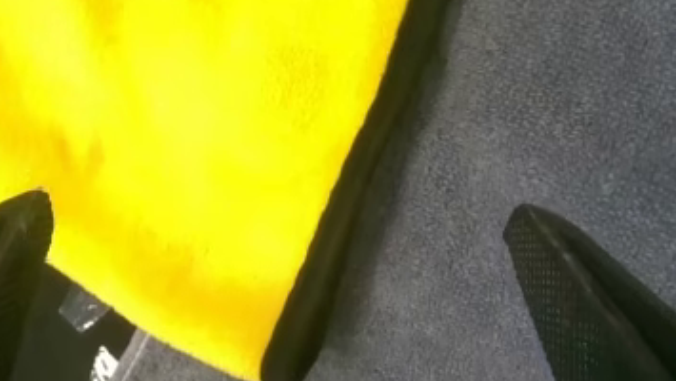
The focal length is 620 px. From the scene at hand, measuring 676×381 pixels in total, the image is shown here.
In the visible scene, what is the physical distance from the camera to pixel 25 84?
21.7cm

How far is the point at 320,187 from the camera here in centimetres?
18.4

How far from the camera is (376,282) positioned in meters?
0.191

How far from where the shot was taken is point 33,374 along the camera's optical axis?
0.236 m

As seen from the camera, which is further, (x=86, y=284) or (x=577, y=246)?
(x=86, y=284)

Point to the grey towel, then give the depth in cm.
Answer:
(612,105), 17.8 cm

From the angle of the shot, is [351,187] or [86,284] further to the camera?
[86,284]

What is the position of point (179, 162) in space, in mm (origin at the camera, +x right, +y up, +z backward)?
(-52, 9, -200)

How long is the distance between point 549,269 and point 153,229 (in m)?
0.130

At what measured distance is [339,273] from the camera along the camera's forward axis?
191 millimetres

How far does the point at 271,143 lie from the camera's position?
19.0 cm

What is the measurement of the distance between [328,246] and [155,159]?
67 millimetres

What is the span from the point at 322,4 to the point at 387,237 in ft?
0.230

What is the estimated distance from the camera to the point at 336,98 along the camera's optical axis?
18.3 centimetres

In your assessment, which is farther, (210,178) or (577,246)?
(210,178)

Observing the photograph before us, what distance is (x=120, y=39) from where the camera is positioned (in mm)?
206

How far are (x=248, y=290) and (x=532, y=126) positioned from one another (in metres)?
0.092

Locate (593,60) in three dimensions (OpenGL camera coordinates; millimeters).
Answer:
(65, 33, -179)
